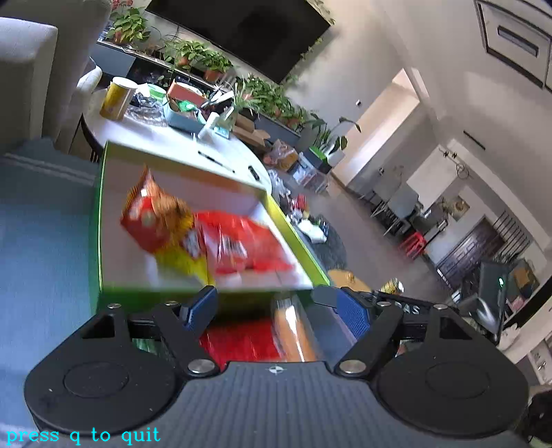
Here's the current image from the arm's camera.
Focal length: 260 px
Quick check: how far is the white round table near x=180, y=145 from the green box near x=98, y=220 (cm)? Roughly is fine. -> 63 cm.
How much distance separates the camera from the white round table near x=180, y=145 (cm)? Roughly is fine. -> 72 cm.
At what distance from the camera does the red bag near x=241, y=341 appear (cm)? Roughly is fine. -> 22 cm.
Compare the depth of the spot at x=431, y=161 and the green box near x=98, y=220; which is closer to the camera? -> The green box near x=98, y=220.
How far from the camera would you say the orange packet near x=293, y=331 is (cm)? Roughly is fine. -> 22 cm.
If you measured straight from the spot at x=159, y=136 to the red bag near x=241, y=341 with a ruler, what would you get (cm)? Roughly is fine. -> 68 cm.
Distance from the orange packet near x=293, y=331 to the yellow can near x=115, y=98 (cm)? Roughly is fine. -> 71 cm.
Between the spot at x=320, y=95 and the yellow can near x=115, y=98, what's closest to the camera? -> The yellow can near x=115, y=98.
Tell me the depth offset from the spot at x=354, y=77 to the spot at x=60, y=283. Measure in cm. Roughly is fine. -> -248 cm.
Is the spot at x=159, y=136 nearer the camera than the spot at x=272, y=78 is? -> Yep.
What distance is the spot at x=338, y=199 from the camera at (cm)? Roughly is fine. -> 353 cm.
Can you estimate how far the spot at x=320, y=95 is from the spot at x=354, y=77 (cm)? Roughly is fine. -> 53 cm.
